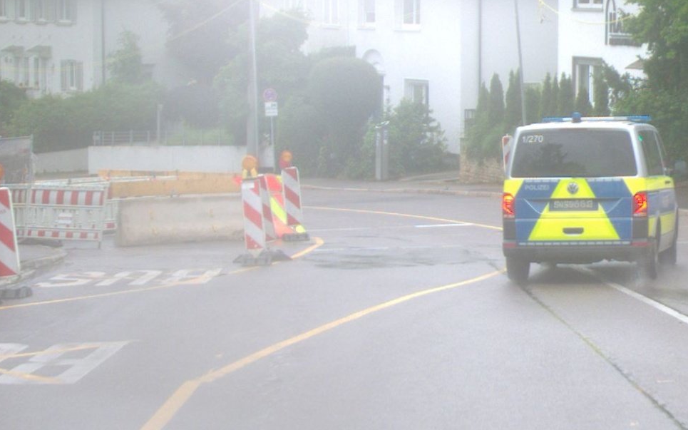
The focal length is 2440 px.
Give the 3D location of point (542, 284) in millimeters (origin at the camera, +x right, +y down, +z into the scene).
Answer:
(2341, 810, 28756)

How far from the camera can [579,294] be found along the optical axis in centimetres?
2652

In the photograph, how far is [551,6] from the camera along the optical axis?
7669 centimetres

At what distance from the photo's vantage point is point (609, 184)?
2848 cm

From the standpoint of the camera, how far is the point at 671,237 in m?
28.8

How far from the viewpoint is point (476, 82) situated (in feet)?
250

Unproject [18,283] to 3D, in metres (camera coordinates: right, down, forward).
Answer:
(-3.79, 0.80, 28.72)

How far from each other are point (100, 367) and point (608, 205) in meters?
11.6

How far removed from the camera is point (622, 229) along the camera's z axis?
28342 millimetres

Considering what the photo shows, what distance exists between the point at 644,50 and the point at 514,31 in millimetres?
10637

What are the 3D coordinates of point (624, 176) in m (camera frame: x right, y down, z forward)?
(3.30, -0.45, 28.59)

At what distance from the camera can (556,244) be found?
28823 millimetres

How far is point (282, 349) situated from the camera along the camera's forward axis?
1962 centimetres

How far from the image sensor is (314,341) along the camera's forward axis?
2061 centimetres
